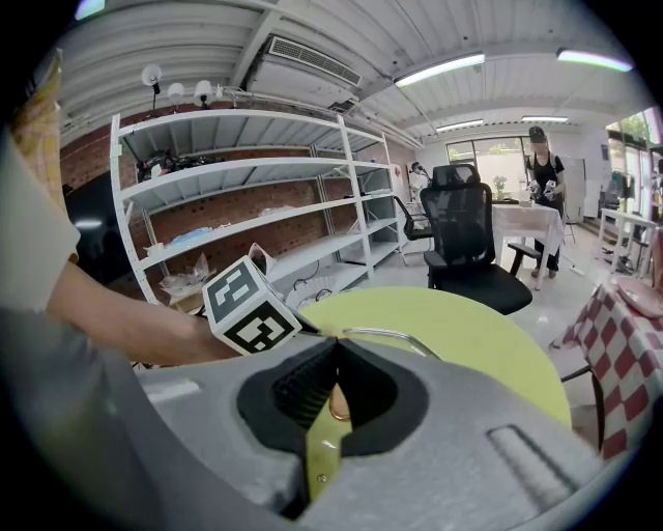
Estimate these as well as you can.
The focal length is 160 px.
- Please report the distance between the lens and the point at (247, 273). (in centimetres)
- 14.2 cm
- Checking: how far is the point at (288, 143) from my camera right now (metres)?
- 1.609 m
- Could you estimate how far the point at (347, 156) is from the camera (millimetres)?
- 1579 mm
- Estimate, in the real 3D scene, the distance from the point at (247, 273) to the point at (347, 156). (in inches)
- 73.7 in
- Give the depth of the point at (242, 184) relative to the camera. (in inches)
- 54.7 in
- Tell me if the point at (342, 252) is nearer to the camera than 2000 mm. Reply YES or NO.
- NO
